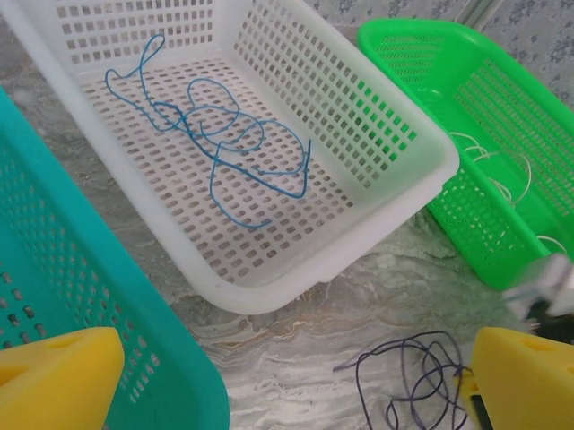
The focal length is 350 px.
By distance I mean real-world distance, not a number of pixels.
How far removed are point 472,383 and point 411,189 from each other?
0.468ft

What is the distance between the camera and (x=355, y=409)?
268 millimetres

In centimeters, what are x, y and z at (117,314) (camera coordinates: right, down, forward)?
(-8.9, 5.1, 17.7)

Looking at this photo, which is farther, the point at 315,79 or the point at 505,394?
the point at 315,79

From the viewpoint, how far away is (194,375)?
0.152 metres

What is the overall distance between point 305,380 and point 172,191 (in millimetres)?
194

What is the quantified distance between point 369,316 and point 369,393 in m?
0.064

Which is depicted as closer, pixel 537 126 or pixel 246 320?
pixel 246 320

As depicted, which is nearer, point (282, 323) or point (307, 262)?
point (307, 262)

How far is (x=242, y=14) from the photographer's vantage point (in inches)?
16.24

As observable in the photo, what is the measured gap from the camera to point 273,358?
0.270 meters

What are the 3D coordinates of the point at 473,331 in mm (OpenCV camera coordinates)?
(180, 115, 343)

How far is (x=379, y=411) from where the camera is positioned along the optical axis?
0.896ft

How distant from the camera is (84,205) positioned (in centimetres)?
17.7

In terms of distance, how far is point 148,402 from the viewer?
19.5cm

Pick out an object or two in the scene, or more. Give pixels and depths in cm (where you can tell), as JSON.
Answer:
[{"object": "green basket", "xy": [466, 81], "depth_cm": 53.5}, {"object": "blue cable", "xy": [215, 133]}, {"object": "white basket", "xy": [377, 206]}]

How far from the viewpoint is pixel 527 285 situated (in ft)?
0.609

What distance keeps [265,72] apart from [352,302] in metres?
0.282
